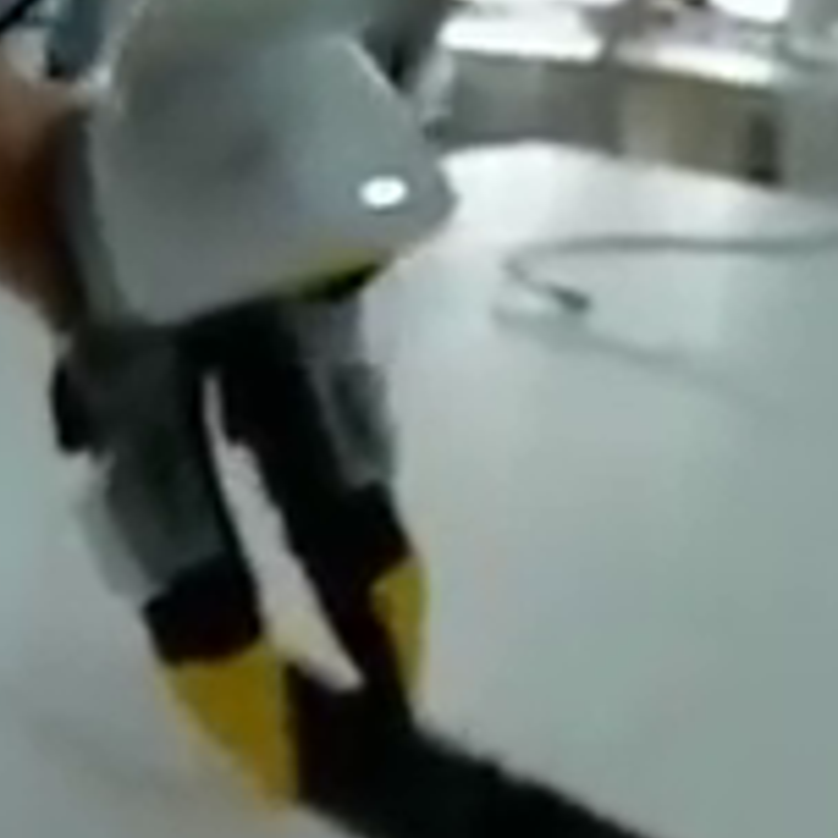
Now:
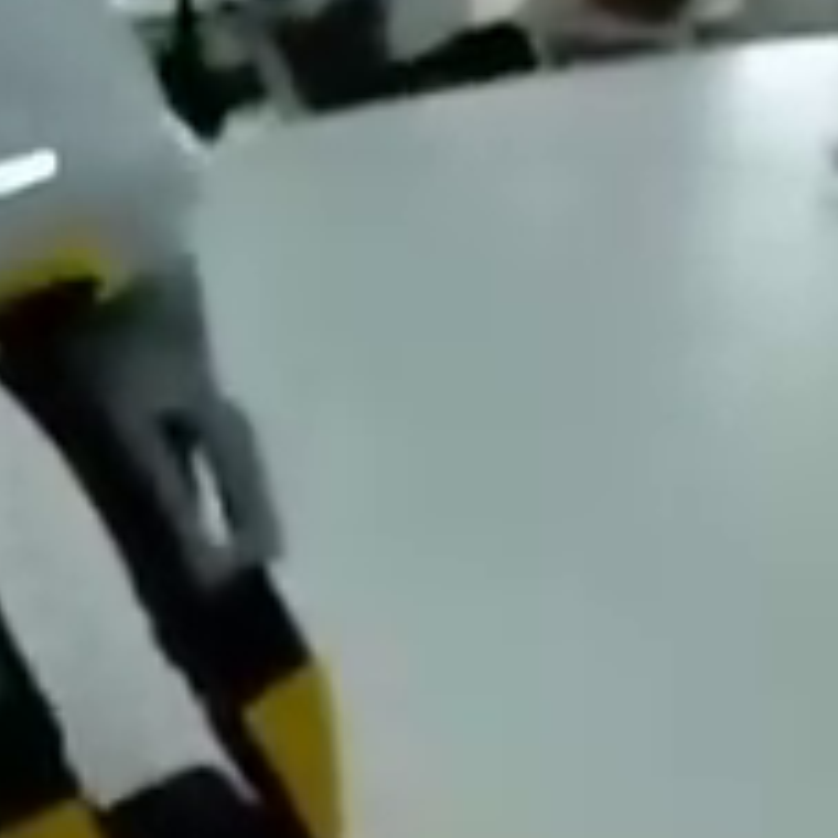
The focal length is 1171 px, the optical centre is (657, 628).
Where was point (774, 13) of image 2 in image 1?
[478, 117]
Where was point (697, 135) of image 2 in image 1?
hidden
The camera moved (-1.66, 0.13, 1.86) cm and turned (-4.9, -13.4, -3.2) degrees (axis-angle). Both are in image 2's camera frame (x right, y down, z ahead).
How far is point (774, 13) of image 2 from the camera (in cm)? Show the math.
In image 1: (478, 117)
Lens distortion: too large to triangulate
Estimated depth ≈ 280.4 cm
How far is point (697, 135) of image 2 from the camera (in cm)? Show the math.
In image 1: hidden, so can't triangulate
Estimated depth ≈ 77.0 cm
